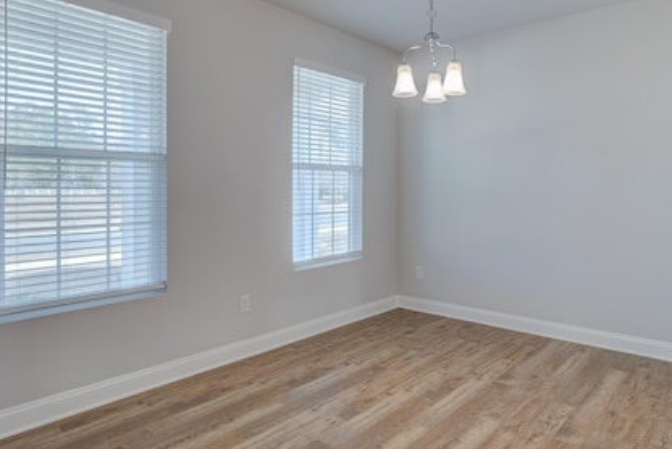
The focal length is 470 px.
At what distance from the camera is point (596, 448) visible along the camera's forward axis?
7.67 ft

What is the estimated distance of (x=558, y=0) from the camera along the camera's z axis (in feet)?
11.3

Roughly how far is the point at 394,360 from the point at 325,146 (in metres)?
1.95

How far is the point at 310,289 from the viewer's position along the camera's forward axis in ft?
13.9

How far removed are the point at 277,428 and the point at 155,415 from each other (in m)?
0.73

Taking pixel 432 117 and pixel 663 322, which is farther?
pixel 432 117

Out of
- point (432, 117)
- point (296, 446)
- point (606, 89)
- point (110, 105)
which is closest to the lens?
point (296, 446)

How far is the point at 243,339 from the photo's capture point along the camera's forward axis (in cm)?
371

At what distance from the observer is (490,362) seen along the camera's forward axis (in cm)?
351

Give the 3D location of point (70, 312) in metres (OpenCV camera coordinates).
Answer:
(-1.49, 0.49, 2.85)

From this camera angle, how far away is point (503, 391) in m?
3.02

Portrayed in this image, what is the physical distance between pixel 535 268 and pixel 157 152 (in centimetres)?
320

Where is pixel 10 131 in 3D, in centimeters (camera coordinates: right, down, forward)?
(-168, -49, 260)

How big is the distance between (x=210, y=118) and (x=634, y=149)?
10.5 feet

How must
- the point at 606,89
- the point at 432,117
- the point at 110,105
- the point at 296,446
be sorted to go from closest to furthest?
the point at 296,446 < the point at 110,105 < the point at 606,89 < the point at 432,117

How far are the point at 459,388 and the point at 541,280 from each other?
1517 mm

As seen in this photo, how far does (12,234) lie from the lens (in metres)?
2.64

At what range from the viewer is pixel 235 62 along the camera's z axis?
3520 millimetres

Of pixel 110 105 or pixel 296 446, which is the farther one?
pixel 110 105

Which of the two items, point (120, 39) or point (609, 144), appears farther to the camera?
point (609, 144)

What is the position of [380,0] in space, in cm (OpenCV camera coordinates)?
(36, -176, 360)

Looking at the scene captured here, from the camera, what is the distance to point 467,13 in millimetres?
3791

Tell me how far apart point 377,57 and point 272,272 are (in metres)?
2.42
